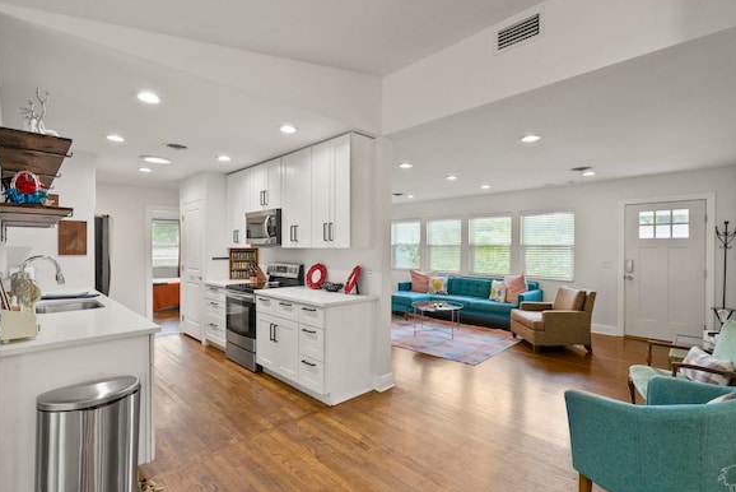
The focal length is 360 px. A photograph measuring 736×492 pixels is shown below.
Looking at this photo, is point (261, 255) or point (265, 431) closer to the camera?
point (265, 431)

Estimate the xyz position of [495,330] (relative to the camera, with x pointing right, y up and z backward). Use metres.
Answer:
(2.15, -1.41, -6.00)

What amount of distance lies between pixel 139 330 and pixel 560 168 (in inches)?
195

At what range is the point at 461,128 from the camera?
3.00 m

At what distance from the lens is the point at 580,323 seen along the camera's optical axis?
4688mm

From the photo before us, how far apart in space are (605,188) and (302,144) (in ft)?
15.9

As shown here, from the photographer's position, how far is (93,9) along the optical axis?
189cm

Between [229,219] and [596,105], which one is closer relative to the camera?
[596,105]

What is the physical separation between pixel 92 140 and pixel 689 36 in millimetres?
4813

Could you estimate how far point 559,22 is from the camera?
2013 millimetres

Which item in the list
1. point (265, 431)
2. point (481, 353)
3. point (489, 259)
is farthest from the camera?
point (489, 259)

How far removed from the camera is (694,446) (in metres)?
1.30

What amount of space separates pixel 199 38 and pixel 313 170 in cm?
163

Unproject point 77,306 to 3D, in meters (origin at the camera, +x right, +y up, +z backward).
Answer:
(-2.57, -0.53, -3.33)

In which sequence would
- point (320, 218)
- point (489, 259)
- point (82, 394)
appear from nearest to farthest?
point (82, 394), point (320, 218), point (489, 259)

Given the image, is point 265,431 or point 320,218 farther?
point 320,218

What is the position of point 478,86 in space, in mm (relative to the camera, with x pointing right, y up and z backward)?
(766, 1108, -2439)

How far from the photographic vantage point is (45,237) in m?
4.05

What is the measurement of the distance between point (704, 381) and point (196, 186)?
606 centimetres

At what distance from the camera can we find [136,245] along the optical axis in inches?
247

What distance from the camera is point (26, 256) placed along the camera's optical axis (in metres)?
3.92

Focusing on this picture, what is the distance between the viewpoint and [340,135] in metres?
3.40

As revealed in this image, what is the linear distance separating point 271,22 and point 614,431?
2.73m
